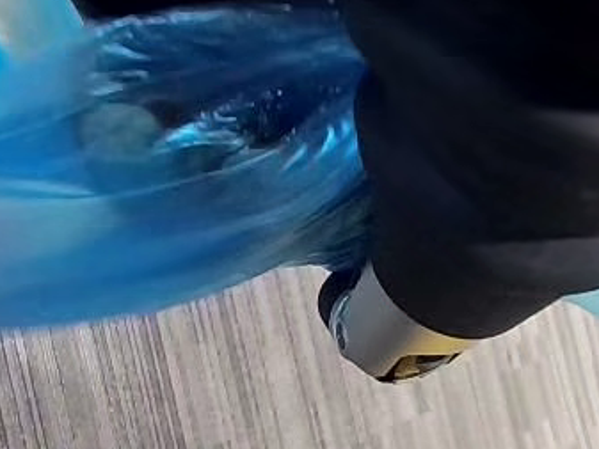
Q1. Calculate the distance from point (511,244) to point (363,9). I need it in meters.
A1. 0.037 m.

Q2. What's the depth of point (267,6) in this frame? I need it in meters.
A2. 0.093 m.

Q3. Point (461,112) vs point (150,259), which is nearer the lens?
A3. Point (461,112).

Q4. camera to point (363,9) distance pls
I need it in meters.
A4. 0.059 m.

Q5. Point (407,228) and point (63,118): which of them is farther from the lens?
A5. Point (63,118).

